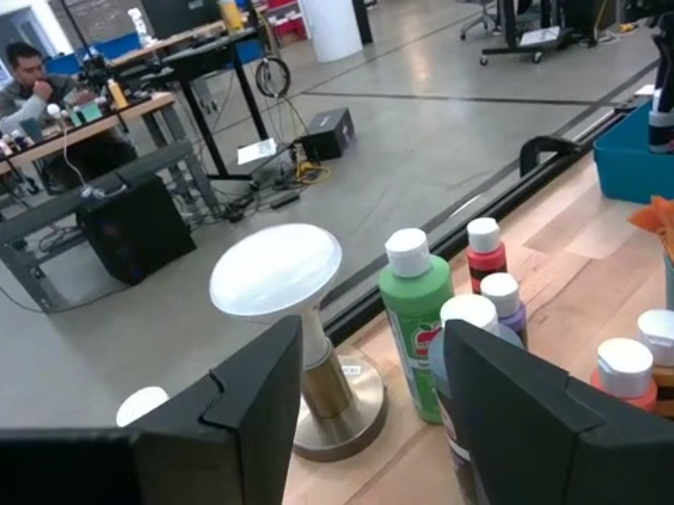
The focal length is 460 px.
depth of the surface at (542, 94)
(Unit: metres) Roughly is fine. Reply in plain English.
I'd say 3.2 m.
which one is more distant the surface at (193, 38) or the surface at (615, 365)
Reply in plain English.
That would be the surface at (193, 38).
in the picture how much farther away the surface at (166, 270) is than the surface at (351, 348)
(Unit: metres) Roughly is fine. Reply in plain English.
The surface at (166, 270) sits 2.2 m further back.
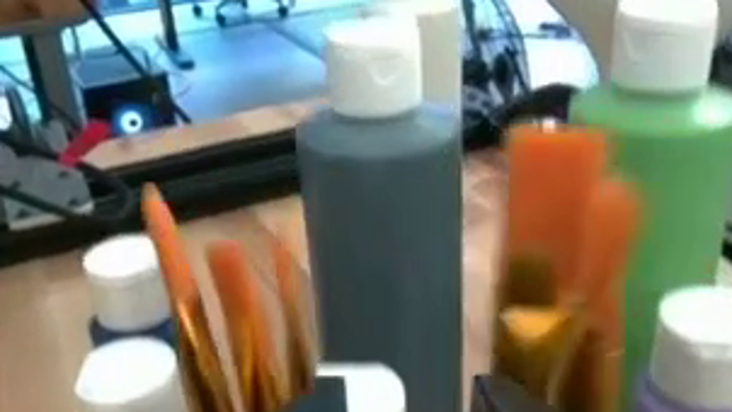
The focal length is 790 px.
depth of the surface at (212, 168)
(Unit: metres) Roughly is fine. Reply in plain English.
I'd say 0.5 m.
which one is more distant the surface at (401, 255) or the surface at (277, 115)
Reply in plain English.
That would be the surface at (277, 115).
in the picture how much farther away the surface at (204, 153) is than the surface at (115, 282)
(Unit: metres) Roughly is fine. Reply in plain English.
The surface at (204, 153) sits 0.3 m further back.
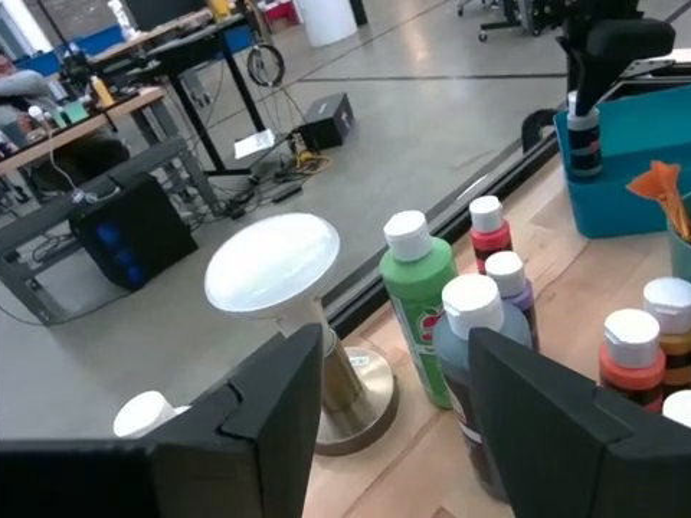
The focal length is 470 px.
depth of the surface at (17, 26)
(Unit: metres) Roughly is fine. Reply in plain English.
I'd say 4.6 m.
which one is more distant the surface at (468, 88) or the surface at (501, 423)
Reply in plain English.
That would be the surface at (468, 88).
